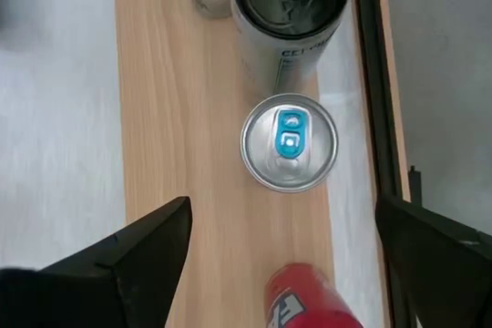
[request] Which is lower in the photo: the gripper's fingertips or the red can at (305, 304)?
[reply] The red can at (305, 304).
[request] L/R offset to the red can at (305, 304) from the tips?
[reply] 21 millimetres right.
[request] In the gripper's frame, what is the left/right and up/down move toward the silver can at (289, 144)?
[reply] 7 millimetres right and 11 millimetres up.
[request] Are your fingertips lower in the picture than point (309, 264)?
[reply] No.
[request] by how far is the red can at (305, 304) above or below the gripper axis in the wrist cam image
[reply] 96 millimetres down.
